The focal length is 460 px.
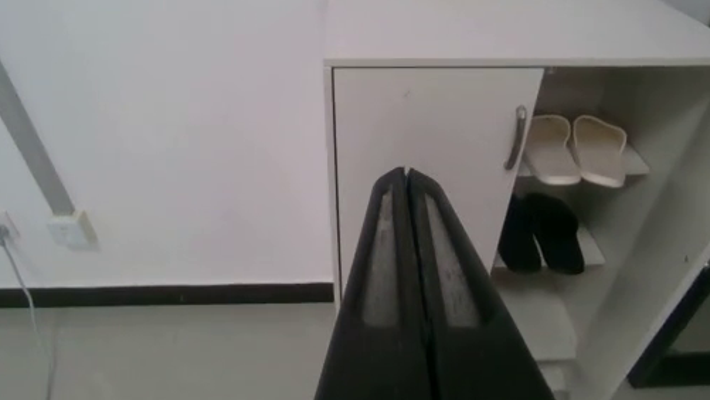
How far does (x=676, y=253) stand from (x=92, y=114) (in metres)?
0.98

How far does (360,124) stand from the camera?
0.54 m

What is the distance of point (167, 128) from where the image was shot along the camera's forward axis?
85.6 centimetres

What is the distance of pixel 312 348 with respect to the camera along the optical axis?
3.526 feet

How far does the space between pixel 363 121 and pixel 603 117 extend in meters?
0.53

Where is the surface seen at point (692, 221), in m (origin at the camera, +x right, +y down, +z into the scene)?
(0.472, 0.031, 0.631)

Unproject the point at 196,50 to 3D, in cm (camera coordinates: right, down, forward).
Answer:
(-26.0, -24.5, 76.9)

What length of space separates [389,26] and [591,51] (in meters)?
0.24

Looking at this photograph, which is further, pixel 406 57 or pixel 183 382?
pixel 183 382

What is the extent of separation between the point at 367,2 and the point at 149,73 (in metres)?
0.39

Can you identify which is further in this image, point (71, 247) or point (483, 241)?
point (71, 247)

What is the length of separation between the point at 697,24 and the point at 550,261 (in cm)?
42.1

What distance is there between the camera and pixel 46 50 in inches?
30.08

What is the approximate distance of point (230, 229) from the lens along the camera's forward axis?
1019 mm

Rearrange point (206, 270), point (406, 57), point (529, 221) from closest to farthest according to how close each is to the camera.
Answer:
point (406, 57), point (529, 221), point (206, 270)

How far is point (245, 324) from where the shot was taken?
3.663 ft

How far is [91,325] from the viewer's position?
1.12 metres

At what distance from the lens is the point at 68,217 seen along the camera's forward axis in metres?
0.97

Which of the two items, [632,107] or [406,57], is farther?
[632,107]

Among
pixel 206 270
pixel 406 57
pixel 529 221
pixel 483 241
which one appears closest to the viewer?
pixel 406 57

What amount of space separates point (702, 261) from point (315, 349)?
776mm

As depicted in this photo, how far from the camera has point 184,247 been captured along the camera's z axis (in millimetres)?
1050

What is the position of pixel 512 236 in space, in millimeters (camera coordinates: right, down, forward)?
(293, 67, 855)
